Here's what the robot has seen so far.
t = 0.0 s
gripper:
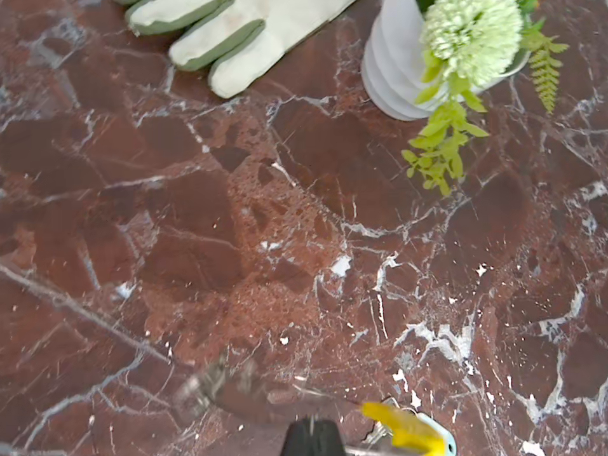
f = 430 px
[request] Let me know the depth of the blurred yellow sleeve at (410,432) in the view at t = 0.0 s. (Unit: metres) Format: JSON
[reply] {"value_m": 0.357}
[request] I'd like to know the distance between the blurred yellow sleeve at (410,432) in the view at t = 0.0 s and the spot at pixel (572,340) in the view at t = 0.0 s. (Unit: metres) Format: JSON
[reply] {"value_m": 0.226}
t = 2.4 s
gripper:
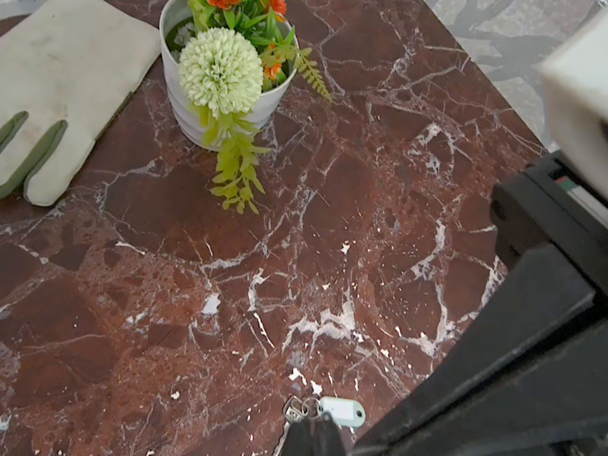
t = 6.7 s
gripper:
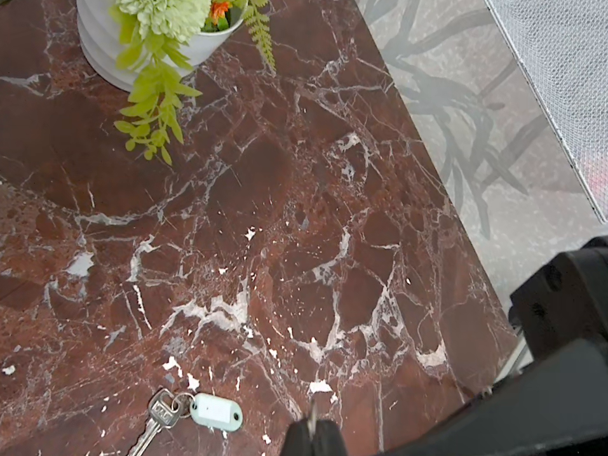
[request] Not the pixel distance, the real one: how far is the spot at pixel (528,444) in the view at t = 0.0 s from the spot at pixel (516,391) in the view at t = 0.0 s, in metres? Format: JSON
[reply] {"value_m": 0.044}
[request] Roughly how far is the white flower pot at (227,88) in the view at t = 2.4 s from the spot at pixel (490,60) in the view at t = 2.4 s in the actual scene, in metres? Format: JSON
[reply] {"value_m": 0.598}
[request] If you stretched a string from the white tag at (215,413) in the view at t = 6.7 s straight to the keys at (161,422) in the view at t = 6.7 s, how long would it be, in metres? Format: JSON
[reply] {"value_m": 0.043}
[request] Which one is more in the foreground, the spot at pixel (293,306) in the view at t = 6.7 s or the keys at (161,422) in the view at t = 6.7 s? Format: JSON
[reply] {"value": "keys at (161,422) in the view at t = 6.7 s"}
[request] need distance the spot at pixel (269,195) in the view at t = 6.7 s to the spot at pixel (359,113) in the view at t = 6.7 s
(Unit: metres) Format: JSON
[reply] {"value_m": 0.237}
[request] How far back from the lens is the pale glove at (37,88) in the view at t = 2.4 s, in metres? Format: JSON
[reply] {"value_m": 0.426}
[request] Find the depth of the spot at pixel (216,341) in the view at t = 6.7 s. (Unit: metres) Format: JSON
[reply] {"value_m": 0.383}
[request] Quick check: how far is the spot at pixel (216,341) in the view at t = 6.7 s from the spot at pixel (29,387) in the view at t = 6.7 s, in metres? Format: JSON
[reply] {"value_m": 0.138}
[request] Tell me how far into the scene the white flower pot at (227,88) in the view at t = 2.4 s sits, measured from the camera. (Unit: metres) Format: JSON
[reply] {"value_m": 0.321}
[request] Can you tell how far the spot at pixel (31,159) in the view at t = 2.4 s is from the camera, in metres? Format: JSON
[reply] {"value_m": 0.395}
